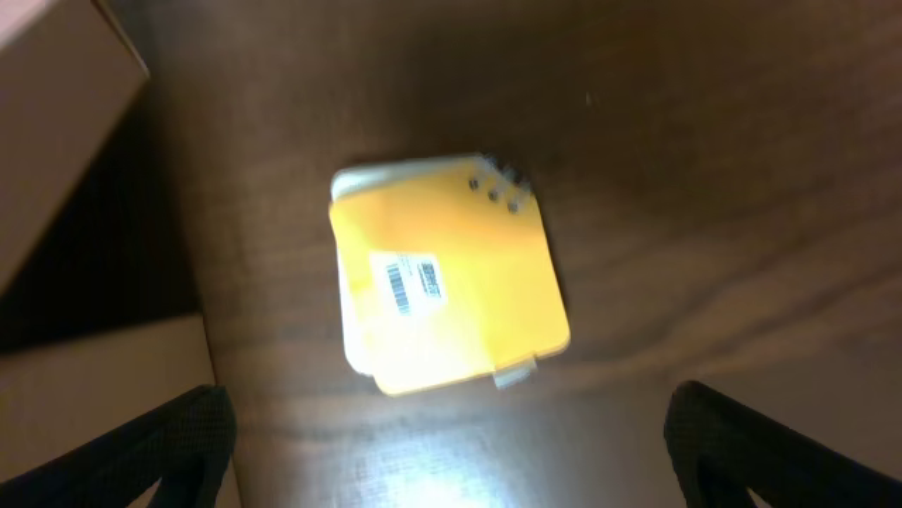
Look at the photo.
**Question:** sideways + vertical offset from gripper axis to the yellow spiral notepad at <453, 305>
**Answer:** Right 2 millimetres and down 21 millimetres.

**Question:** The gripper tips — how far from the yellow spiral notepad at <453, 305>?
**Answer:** 83 millimetres.

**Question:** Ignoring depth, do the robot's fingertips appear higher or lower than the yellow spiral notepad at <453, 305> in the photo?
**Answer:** Lower.

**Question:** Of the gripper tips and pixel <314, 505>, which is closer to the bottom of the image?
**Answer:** Pixel <314, 505>.

